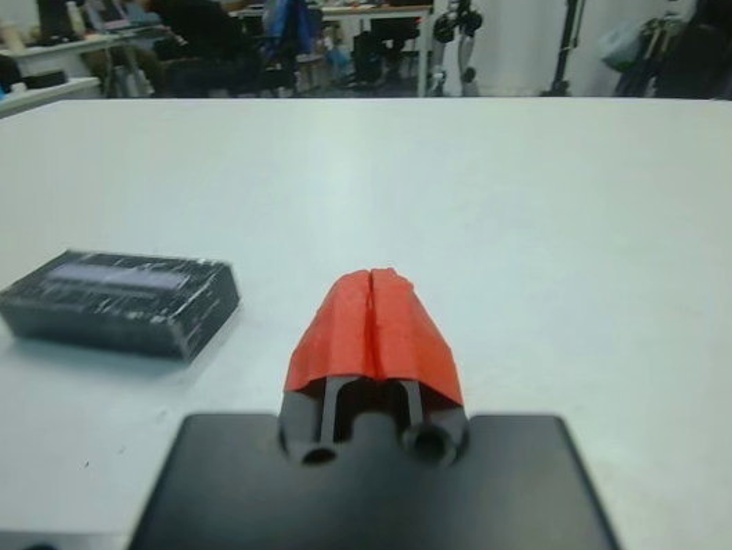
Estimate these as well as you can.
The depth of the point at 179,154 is 52.9 cm.
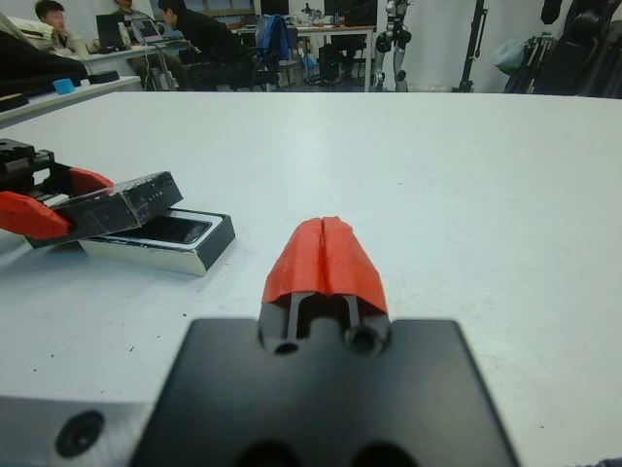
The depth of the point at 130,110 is 69.1 cm.
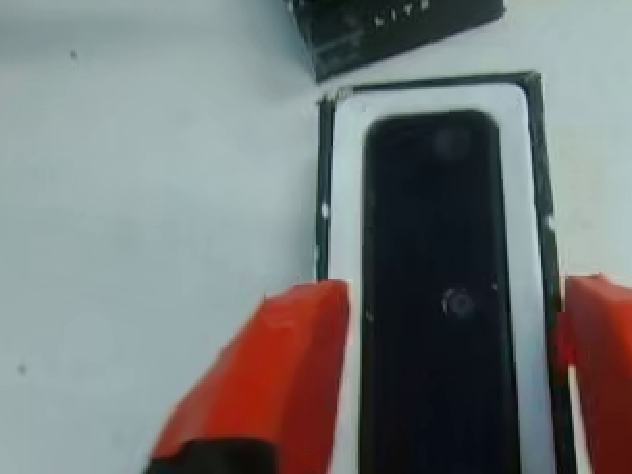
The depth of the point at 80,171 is 18.8 cm.
